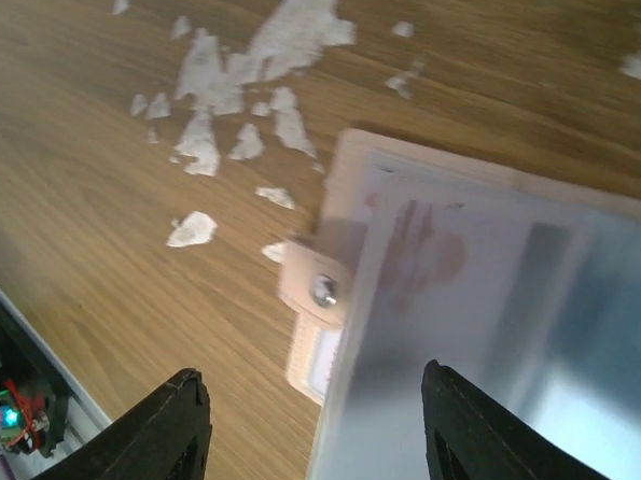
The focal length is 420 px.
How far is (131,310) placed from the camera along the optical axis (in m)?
0.239

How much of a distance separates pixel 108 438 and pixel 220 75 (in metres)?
0.157

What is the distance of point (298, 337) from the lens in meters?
0.168

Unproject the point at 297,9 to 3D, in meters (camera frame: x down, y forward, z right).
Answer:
(-0.085, 0.156, -0.008)

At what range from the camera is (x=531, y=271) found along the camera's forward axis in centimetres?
12.0

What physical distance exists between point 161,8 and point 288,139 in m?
0.101

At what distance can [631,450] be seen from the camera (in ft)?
0.362

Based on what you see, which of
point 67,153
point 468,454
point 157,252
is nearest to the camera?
point 468,454

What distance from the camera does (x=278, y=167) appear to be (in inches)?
6.62

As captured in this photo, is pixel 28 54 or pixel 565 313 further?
pixel 28 54

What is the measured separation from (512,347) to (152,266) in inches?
6.98

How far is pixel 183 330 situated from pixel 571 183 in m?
0.181

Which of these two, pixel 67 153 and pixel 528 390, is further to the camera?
pixel 67 153

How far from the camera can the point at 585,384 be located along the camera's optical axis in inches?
4.53

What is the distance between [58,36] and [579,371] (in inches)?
12.31

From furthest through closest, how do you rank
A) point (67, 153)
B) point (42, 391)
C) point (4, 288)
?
point (4, 288) → point (42, 391) → point (67, 153)

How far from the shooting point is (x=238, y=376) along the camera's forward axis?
194 mm

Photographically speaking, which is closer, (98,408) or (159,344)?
(159,344)

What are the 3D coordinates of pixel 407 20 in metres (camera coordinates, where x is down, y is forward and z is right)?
(-0.069, 0.133, 0.027)

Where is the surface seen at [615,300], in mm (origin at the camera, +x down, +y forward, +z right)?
(16, 110, 77)

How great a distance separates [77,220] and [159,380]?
0.117m

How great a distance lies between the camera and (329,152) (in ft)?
0.507

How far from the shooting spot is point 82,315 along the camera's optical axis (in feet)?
0.896
